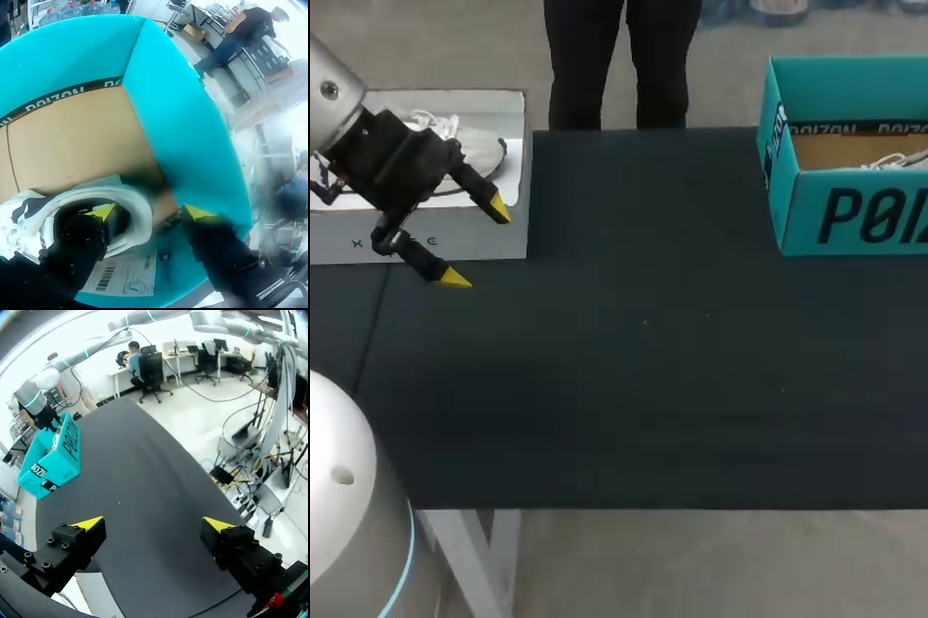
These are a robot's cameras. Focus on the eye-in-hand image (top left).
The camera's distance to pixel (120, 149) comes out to 21.8 cm.
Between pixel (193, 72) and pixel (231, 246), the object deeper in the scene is pixel (193, 72).
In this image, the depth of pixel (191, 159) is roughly 16.4 cm.
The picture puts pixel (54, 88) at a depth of 15.3 cm.
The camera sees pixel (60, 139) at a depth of 18.2 cm.
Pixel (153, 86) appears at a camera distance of 16.7 cm.
